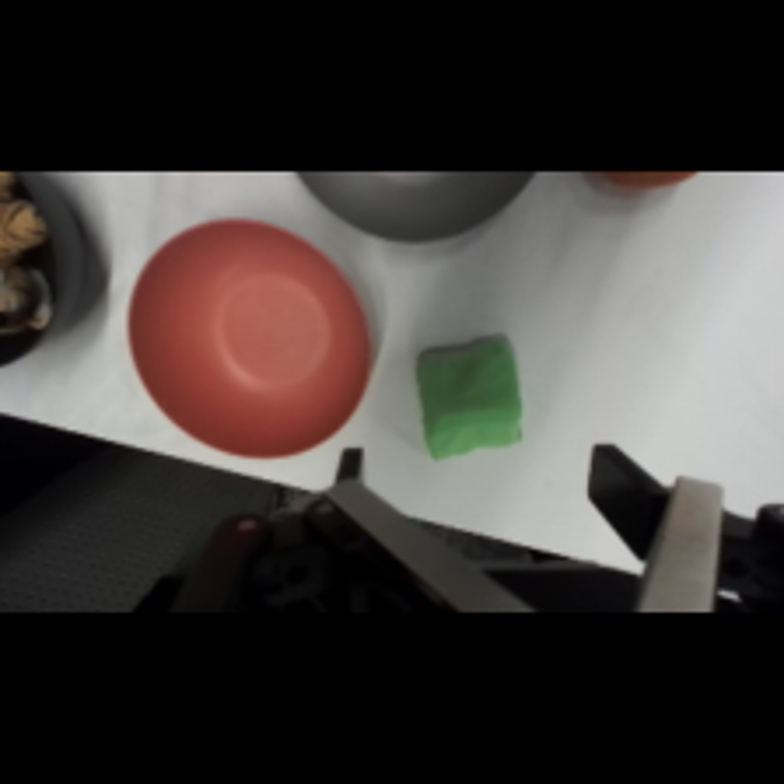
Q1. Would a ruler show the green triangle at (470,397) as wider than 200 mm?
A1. no

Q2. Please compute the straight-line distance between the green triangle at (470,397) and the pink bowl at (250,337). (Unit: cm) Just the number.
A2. 19.2

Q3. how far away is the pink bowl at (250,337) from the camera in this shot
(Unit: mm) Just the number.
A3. 361

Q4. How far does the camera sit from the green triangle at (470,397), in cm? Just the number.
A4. 32.7

